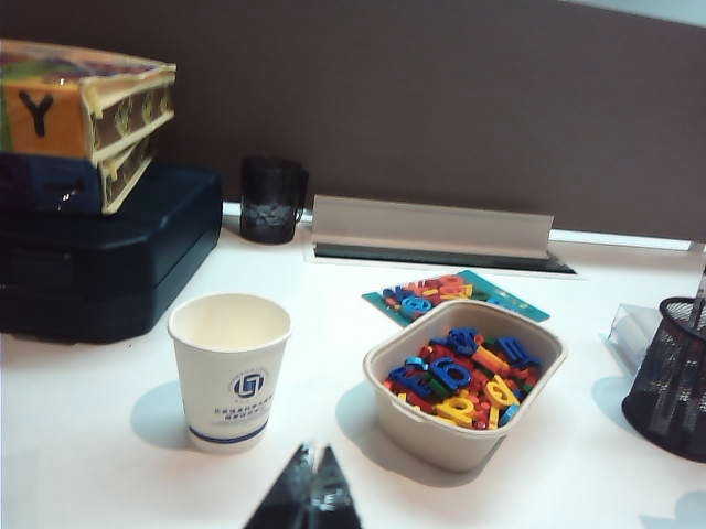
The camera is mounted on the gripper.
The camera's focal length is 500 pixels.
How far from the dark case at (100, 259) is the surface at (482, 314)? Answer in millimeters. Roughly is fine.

Roughly 326 mm in a straight line.

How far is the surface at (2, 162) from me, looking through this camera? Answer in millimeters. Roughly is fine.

About 391 mm from the camera.

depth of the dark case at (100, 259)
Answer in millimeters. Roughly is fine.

Roughly 385 mm.

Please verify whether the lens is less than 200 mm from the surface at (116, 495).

nope

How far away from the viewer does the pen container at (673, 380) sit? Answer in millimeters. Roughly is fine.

Estimated at 383 mm.

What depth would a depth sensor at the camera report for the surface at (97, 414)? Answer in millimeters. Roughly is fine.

Its depth is about 342 mm.

